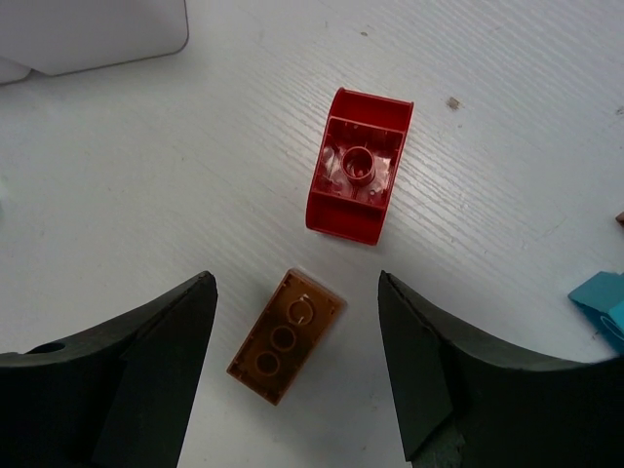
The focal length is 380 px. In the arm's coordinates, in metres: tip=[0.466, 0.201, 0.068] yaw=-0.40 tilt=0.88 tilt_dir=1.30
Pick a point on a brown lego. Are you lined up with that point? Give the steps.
Brown lego: pixel (302, 309)
Spot straight below the gripper: (315, 270)
Gap right in the picture: about -0.005 m
Gap up in the picture: about -0.019 m
Picture right, in the arm's axes = (cos(yaw), sin(yaw)) = (cos(-0.40), sin(-0.40)) = (0.921, -0.389)
Picture up, in the arm's axes = (-sin(yaw), cos(yaw)) = (0.389, 0.921)
Move = gap right * picture right + gap up * picture up = -0.005 * (0.921, -0.389) + (-0.019) * (0.389, 0.921) = (-0.012, -0.016) m
Goal = tip + move = (0.466, 0.201) + (-0.012, -0.016) = (0.454, 0.185) m
Length of the move = sqrt((-0.012)^2 + (-0.016)^2) = 0.02000 m
Lined up (within 0.02 m)? 0.02000 >= 0.02, so no
